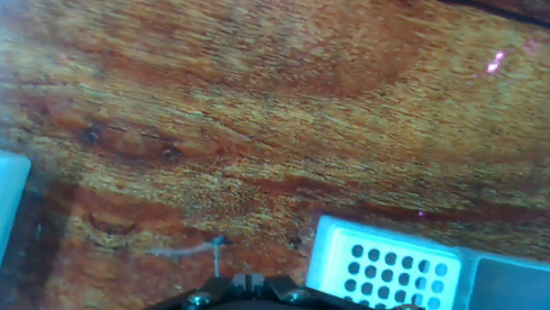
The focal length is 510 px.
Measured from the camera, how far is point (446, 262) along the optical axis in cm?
31.7

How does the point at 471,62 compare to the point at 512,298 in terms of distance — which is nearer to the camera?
the point at 512,298

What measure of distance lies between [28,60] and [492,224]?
353mm

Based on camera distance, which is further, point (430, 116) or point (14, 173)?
point (430, 116)

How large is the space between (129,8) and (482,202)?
291 millimetres

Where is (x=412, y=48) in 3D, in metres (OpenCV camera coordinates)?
(0.100, -0.077, 0.372)

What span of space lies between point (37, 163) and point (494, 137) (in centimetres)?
32.9

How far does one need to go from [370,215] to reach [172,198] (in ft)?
0.473

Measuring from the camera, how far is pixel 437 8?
0.372 meters

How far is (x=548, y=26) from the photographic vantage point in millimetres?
378

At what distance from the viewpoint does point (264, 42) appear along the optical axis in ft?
1.195

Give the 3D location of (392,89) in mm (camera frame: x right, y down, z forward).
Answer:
(85, -48, 371)

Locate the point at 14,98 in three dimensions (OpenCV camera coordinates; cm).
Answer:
(-18.4, -4.0, 35.3)

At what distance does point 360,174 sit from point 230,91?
0.368 ft

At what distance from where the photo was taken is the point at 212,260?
1.196ft

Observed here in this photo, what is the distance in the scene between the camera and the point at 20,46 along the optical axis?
1.156 feet

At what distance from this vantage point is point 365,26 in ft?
1.211

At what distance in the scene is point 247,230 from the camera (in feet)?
1.201

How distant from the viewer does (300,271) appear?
369 millimetres

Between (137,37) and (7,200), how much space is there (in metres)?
0.141
